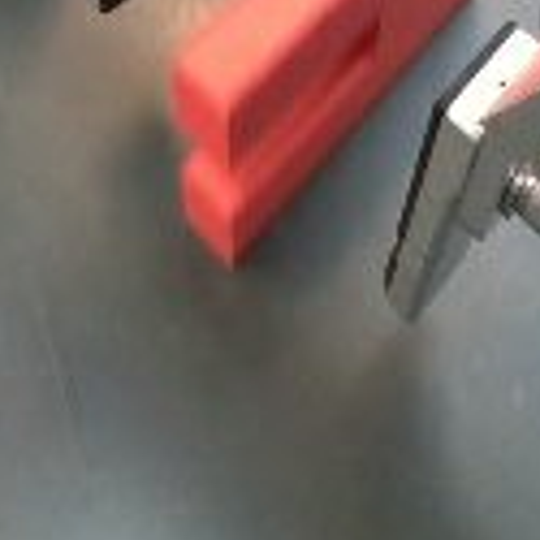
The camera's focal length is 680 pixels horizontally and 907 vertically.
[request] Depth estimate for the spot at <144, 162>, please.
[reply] approx. 6.7 in
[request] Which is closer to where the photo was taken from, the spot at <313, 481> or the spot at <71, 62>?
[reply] the spot at <313, 481>
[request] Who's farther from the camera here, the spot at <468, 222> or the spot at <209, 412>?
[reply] the spot at <209, 412>
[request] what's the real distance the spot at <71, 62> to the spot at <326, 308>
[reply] approx. 3.5 in
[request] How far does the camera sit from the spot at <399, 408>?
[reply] approx. 5.7 in
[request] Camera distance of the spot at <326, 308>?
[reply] approx. 6.0 in
